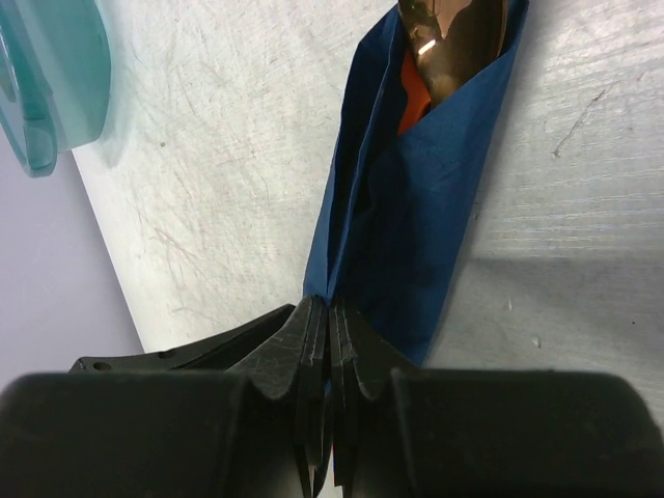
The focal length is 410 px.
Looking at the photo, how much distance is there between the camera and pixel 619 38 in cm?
10.4

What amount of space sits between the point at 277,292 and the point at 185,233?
0.485ft

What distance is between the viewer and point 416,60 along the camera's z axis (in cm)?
13.4

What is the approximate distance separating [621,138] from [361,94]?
0.078 meters

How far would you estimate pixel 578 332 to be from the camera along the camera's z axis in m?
0.136

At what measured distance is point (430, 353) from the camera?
0.192m

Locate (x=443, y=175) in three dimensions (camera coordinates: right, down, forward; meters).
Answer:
(0.039, -0.025, 0.140)

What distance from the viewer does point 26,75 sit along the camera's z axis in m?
0.318

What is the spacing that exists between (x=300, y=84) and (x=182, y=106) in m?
0.145

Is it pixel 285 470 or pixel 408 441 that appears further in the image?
pixel 285 470

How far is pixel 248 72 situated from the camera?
0.229 metres

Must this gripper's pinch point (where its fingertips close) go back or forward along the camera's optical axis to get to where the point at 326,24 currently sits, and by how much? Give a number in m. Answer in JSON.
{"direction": "forward", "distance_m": 0.026}

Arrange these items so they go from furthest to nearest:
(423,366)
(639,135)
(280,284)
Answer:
(280,284) > (423,366) > (639,135)

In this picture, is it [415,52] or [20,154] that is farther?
[20,154]

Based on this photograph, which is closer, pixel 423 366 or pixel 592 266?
pixel 592 266

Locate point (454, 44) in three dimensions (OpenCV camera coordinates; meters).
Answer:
(0.038, -0.062, 0.124)

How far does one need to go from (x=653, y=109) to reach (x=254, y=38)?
0.182m

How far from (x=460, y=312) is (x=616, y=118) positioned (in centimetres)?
9.1

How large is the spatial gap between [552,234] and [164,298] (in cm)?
47.5

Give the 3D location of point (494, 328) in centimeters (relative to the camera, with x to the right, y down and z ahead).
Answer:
(6.5, 3.2, 16.1)

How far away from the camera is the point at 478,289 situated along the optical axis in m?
0.161

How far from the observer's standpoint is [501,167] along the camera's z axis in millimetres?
138

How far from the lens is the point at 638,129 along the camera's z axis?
107 mm

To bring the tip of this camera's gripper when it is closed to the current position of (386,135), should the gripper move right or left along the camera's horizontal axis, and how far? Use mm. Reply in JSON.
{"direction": "right", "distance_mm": 23}

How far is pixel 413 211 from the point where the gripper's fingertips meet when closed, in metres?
0.047

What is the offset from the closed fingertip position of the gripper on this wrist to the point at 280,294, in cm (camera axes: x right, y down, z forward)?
(-3.1, 1.3, 13.3)

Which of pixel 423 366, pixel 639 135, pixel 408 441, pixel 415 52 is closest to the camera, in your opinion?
pixel 408 441
